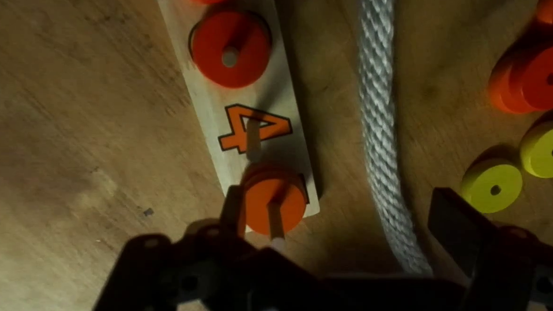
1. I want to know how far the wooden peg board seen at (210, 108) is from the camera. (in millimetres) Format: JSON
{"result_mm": 179}
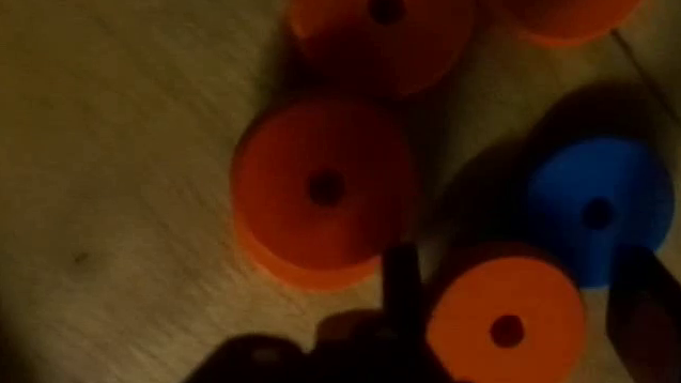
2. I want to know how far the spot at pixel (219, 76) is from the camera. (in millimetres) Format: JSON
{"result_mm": 162}
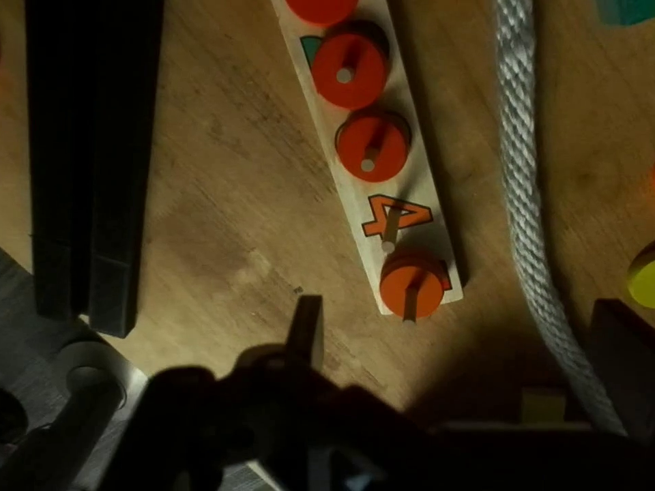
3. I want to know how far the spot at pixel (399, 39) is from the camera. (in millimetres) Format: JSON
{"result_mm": 249}
